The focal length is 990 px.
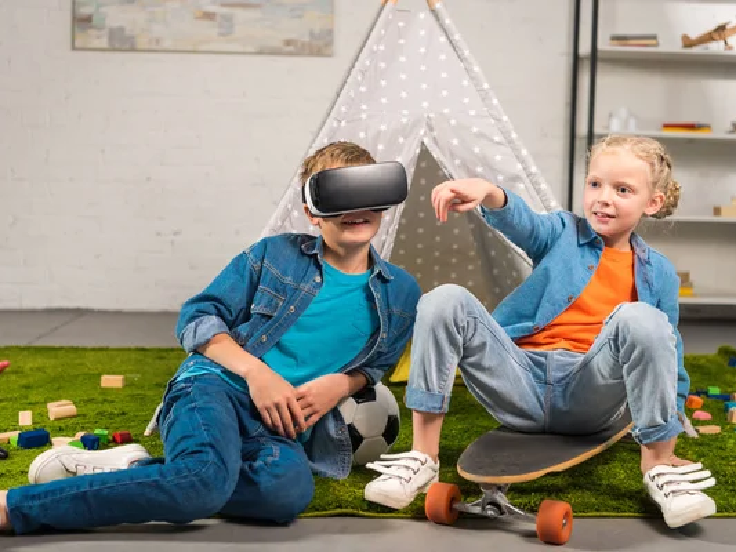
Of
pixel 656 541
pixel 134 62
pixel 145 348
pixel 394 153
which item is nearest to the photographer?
pixel 656 541

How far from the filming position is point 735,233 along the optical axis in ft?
18.2

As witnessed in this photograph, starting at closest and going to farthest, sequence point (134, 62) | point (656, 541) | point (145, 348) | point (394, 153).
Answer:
1. point (656, 541)
2. point (394, 153)
3. point (145, 348)
4. point (134, 62)

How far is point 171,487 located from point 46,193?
157 inches

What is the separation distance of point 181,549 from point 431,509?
0.46m

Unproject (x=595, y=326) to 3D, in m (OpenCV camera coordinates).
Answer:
(0.48, 0.11, 2.09)

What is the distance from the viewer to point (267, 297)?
205 centimetres

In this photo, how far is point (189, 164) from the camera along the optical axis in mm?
5365

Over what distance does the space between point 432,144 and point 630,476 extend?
3.93 feet

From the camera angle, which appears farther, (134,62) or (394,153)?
(134,62)

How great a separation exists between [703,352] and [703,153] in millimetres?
1625

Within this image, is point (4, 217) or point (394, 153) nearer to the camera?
point (394, 153)

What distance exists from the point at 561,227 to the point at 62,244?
3812 millimetres

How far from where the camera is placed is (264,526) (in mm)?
1811

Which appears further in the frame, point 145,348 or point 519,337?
point 145,348

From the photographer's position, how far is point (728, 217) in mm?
5212

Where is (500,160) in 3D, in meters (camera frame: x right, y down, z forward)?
(0.39, -0.34, 2.92)

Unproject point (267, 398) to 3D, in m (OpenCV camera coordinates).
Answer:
(-0.19, 0.23, 1.89)

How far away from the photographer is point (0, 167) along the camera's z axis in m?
5.30

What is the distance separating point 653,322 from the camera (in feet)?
5.87

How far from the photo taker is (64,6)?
17.2 ft

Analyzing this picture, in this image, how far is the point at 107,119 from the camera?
17.4ft

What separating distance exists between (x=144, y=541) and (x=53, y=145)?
402cm
